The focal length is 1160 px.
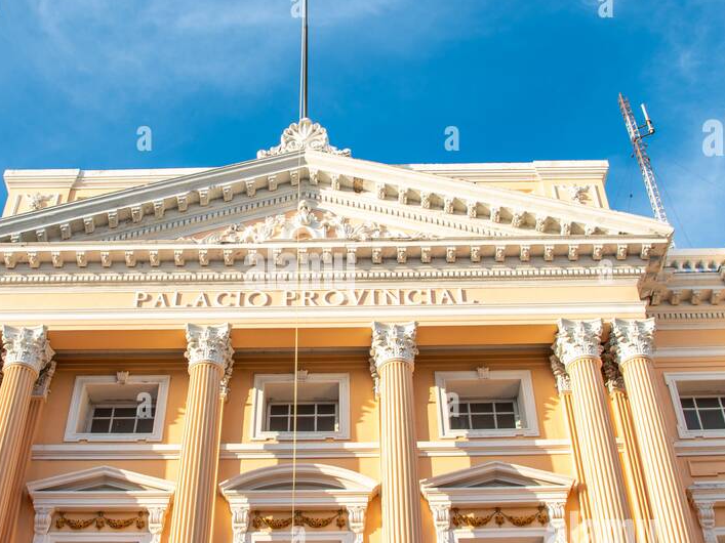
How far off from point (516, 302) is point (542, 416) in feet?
7.20

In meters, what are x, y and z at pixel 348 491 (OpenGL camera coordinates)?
(-0.25, -3.79, -19.81)

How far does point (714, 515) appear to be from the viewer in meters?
20.0

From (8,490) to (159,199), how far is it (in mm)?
6749

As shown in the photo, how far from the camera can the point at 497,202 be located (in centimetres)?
2274

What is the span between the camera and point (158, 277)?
874 inches

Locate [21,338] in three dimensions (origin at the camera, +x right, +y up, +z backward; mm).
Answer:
(-6292, -1233, -20998)

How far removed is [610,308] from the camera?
2184 centimetres

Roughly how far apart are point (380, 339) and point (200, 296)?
3604 mm

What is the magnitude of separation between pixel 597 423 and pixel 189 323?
298 inches

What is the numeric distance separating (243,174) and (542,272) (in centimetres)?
626

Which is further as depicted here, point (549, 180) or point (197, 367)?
point (549, 180)

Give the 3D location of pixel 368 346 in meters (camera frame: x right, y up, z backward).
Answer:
(0.11, -1.43, -21.86)

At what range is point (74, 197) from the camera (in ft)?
80.9

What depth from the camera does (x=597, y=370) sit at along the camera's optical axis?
825 inches

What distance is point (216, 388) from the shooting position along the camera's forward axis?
67.9 feet

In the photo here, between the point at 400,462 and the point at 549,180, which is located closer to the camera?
the point at 400,462

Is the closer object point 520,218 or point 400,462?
point 400,462

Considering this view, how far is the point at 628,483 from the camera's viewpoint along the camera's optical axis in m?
19.8

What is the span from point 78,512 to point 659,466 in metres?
9.88

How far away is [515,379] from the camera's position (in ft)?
72.7
